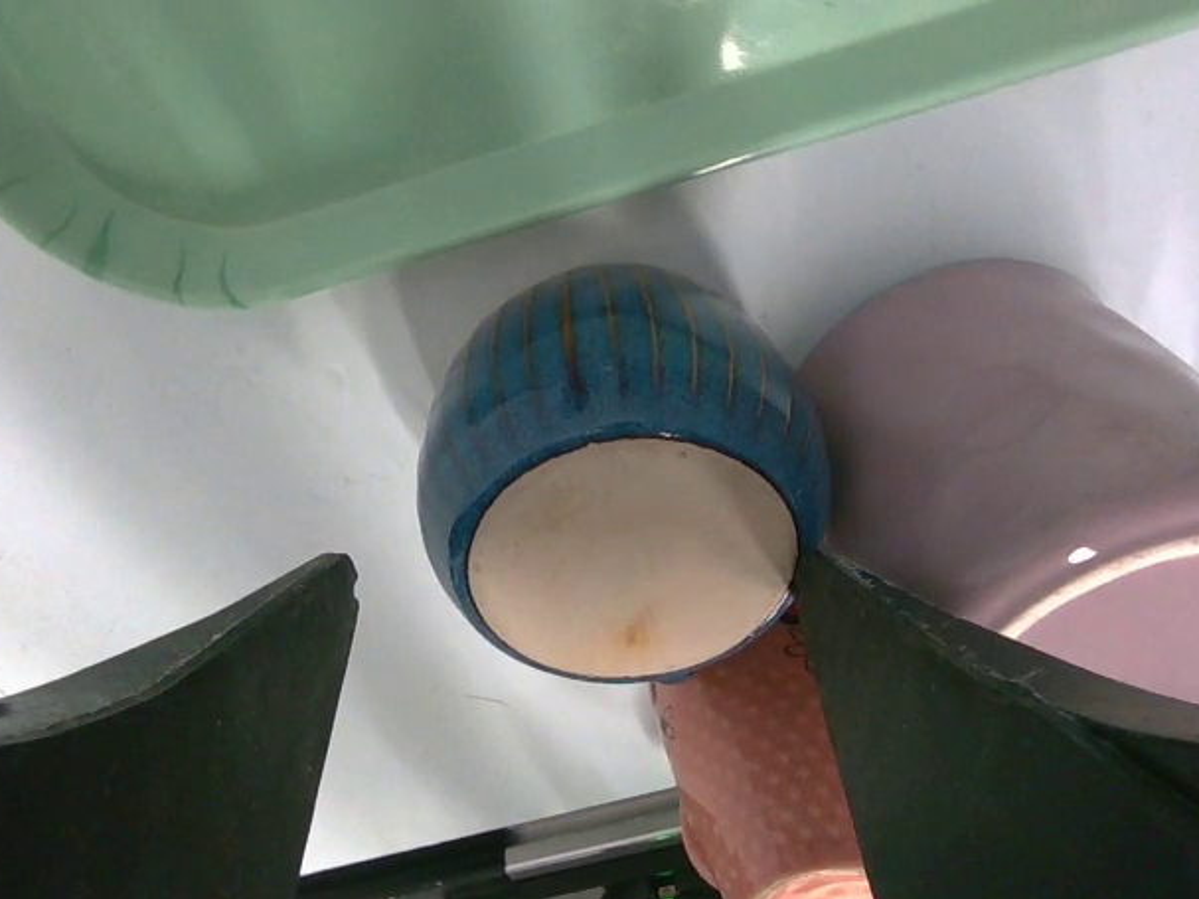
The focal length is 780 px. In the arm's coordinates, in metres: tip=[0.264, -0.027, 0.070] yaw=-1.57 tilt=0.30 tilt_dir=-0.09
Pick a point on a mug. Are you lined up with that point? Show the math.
Mug: at (625, 475)
Going straight down, the gripper lands at: (573, 566)
Offset right in the picture ≈ 0.009 m
Offset up in the picture ≈ 0.024 m
Picture right, in the arm's axes = (cos(yaw), sin(yaw)) = (cos(-1.57), sin(-1.57)) = (0.001, -1.000)
Picture up, in the arm's axes = (-sin(yaw), cos(yaw)) = (1.000, 0.001)
Move = offset right × picture right + offset up × picture up = 0.009 × (0.001, -1.000) + 0.024 × (1.000, 0.001) = (0.024, -0.009) m
New position = tip + move = (0.264, -0.027) + (0.024, -0.009) = (0.288, -0.036) m
Distance to move = √(0.024² + (-0.009)²) = 0.026 m
Lined up (within 0.02 m)? 0.026 ≥ 0.02, so no
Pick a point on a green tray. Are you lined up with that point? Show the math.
Green tray: at (208, 153)
Going straight down, the gripper lands at: (573, 566)
Offset right in the picture ≈ -0.071 m
Offset up in the picture ≈ 0.067 m
Picture right, in the arm's axes = (cos(yaw), sin(yaw)) = (cos(-1.57), sin(-1.57)) = (0.001, -1.000)
Picture up, in the arm's axes = (-sin(yaw), cos(yaw)) = (1.000, 0.001)
Move = offset right × picture right + offset up × picture up = -0.071 × (0.001, -1.000) + 0.067 × (1.000, 0.001) = (0.067, 0.071) m
New position = tip + move = (0.264, -0.027) + (0.067, 0.071) = (0.331, 0.044) m
Distance to move = √(0.067² + 0.071²) = 0.098 m
Lined up (within 0.02 m)? 0.098 ≥ 0.02, so no
